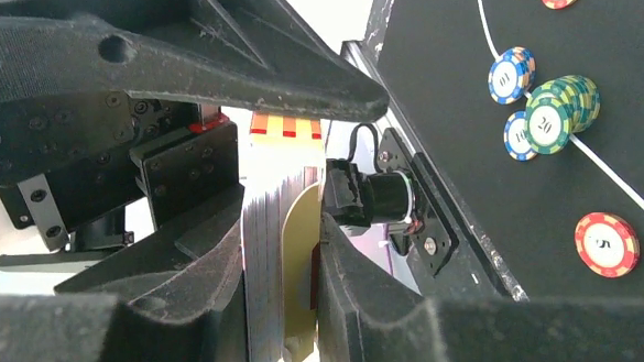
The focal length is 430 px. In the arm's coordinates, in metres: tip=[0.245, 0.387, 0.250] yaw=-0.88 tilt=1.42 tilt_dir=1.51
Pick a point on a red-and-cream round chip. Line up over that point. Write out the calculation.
Red-and-cream round chip: pixel (606, 241)
Going straight down, the gripper lands: right of the image
Error right in the image ≈ -0.073 m
Error up in the image ≈ -0.043 m
Image right, in the arm's axes = (cos(yaw), sin(yaw)) = (cos(-0.88), sin(-0.88)) = (0.637, -0.771)
Image up, in the arm's axes = (-sin(yaw), cos(yaw)) = (0.771, 0.637)
Move = error right * image right + error up * image up = -0.073 * (0.637, -0.771) + (-0.043) * (0.771, 0.637) = (-0.080, 0.029) m
Target = tip + move = (0.245, 0.387) + (-0.080, 0.029) = (0.165, 0.416) m
Distance to move = sqrt((-0.080)^2 + 0.029^2) = 0.085 m
Lined up already (within 0.02 m)? 0.085 >= 0.02, so no
